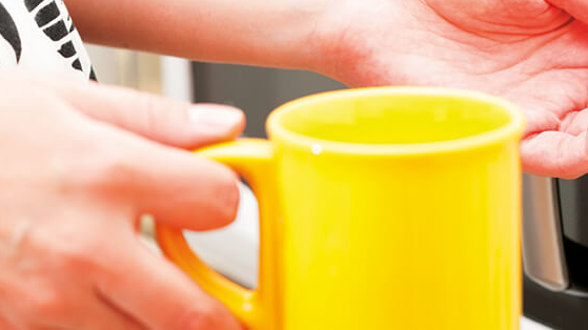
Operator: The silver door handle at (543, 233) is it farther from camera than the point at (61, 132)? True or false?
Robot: True.
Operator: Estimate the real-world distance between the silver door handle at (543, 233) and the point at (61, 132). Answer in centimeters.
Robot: 33.1 cm.
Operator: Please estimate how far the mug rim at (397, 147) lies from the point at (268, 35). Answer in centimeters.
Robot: 33.8 cm.
